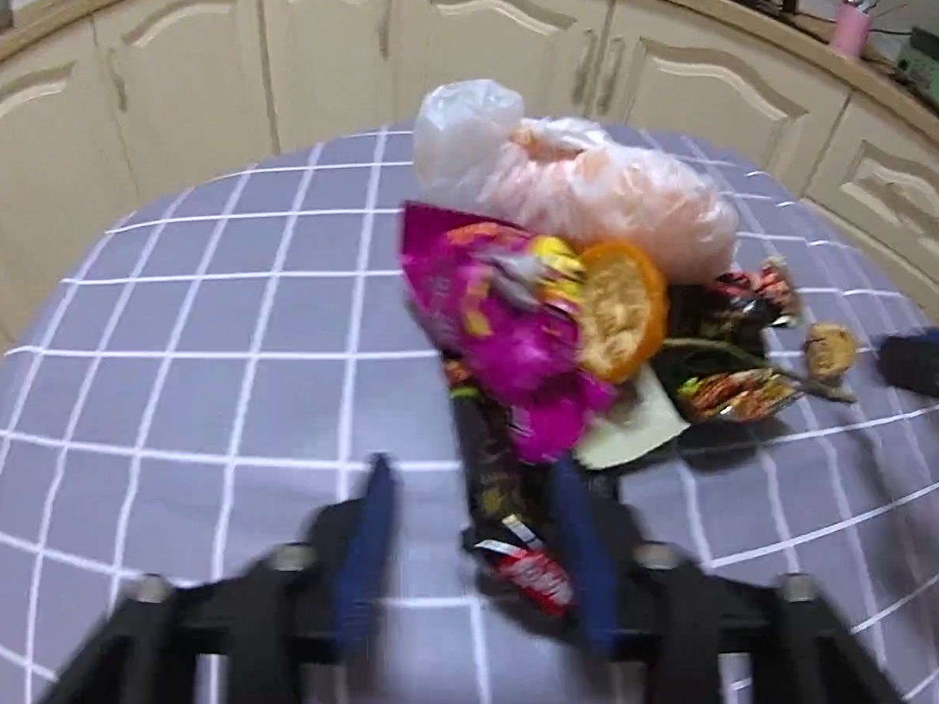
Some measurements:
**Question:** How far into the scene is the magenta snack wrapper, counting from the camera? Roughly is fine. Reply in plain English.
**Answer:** 13 centimetres, roughly.

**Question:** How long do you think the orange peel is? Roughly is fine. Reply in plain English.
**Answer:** 4 centimetres end to end.

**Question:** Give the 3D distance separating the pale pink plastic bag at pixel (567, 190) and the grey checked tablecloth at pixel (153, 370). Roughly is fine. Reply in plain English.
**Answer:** Around 15 centimetres.

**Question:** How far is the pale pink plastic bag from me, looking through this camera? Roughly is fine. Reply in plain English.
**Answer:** The depth is 14 centimetres.

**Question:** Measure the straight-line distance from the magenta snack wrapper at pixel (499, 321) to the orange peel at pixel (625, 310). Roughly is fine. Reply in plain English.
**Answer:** They're about 3 centimetres apart.

